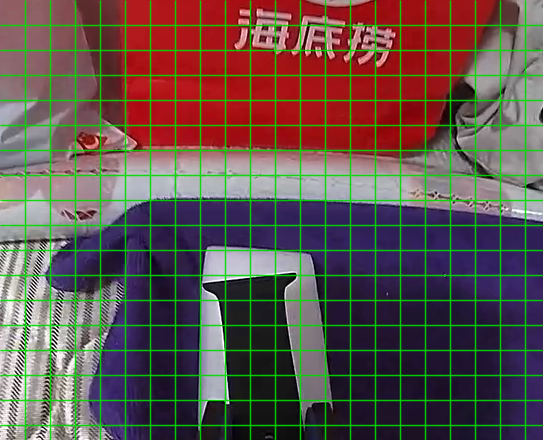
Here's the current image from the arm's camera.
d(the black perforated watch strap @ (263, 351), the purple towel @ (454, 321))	14.7 cm.
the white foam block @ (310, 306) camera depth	18.5 cm.
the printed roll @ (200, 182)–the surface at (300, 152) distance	7.1 cm.
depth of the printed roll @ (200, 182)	22.2 cm.
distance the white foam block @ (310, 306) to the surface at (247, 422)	7.4 cm.
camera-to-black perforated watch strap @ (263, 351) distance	13.5 cm.
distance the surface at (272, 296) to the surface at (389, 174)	14.0 cm.
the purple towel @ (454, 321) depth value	23.4 cm.
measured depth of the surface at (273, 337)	13.8 cm.
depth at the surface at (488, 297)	25.2 cm.
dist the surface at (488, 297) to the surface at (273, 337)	17.7 cm.
